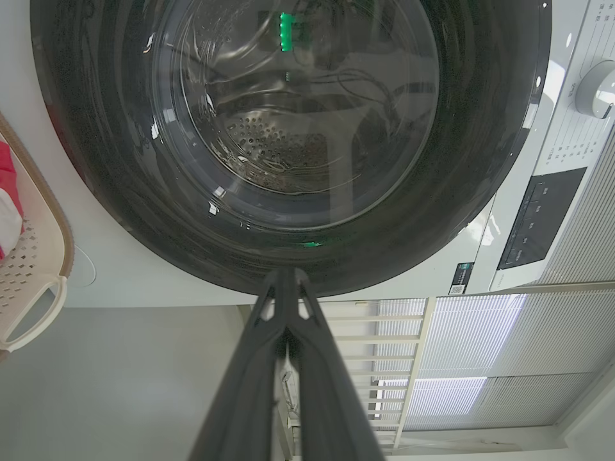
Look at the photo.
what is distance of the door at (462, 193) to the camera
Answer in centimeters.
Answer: 35.4 centimeters.
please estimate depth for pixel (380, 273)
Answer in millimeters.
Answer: 420 millimeters.
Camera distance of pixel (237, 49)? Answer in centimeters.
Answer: 34.7 centimeters.
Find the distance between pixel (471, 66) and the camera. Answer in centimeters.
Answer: 30.2 centimeters.
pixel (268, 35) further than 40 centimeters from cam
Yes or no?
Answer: No.
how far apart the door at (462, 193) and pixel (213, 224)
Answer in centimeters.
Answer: 32.0 centimeters.
